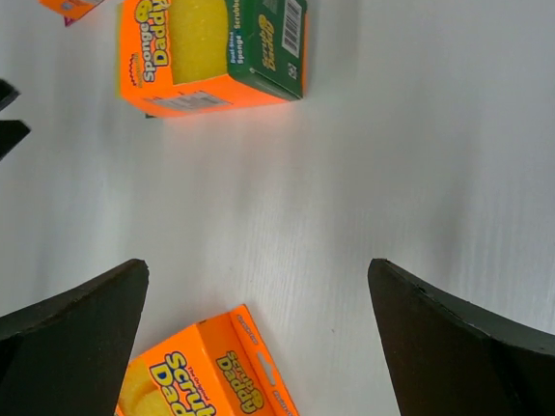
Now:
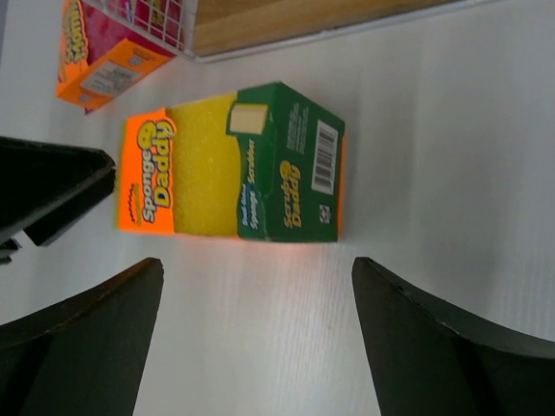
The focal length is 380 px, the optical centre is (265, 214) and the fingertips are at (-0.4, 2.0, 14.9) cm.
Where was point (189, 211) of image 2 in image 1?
[185, 65]
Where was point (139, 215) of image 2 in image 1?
[140, 78]
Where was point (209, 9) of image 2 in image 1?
out of view
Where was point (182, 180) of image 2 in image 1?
[177, 41]
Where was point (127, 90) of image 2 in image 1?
out of view
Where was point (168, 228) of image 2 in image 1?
[167, 82]
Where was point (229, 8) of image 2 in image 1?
out of view
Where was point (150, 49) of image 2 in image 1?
out of view
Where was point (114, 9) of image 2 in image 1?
out of view
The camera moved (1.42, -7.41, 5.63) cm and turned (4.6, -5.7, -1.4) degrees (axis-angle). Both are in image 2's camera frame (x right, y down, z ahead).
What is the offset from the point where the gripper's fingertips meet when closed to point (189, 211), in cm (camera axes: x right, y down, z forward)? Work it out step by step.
In image 1: (185, 65)
Lens distortion: small
Without the rotation = (185, 65) rotated by (-4.6, 5.7, 1.4) degrees = (229, 100)
Parallax in y = 100 − 211 = -111 px
Pixels from centre = 100 − 214 = -114 px
Depth = (focal length × move down − pixels from centre × move ahead) ÷ parallax = (380 × (-7.41) − (-114) × 5.63) ÷ (-111) = (-2815.8 − (-641.82)) ÷ (-111) = -2173.98 ÷ (-111) = 19.6 cm
Right of the camera = (x − centre x) × depth ÷ focal length = (189 − 265) × 19.6 ÷ 380 = -3.9 cm
Down from the camera = (y − centre y) × depth ÷ focal length = (211 − 214) × 19.6 ÷ 380 = -0.2 cm
Offset = (right, down, depth) − fingertips = (-3.9, -0.2, 19.6) − (-0.4, 2.0, 14.9) = (-3.5, -2.2, 4.7) cm
Between the fingers? no
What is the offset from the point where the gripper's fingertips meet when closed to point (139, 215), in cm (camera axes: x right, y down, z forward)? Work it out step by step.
In image 1: (140, 78)
Lens distortion: small
Without the rotation = (140, 78) rotated by (-4.6, 5.7, 1.4) degrees = (186, 112)
Parallax in y = 112 − 215 = -103 px
Pixels from centre = 112 − 214 = -102 px
Depth = (focal length × move down − pixels from centre × move ahead) ÷ parallax = (380 × (-7.41) − (-102) × 5.63) ÷ (-103) = (-2815.8 − (-574.26)) ÷ (-103) = -2241.54 ÷ (-103) = 21.8 cm
Right of the camera = (x − centre x) × depth ÷ focal length = (139 − 265) × 21.8 ÷ 380 = -7.2 cm
Down from the camera = (y − centre y) × depth ÷ focal length = (215 − 214) × 21.8 ÷ 380 = 0.1 cm
Offset = (right, down, depth) − fingertips = (-7.2, 0.1, 21.8) − (-0.4, 2.0, 14.9) = (-6.8, -1.9, 6.9) cm
Between the fingers? no
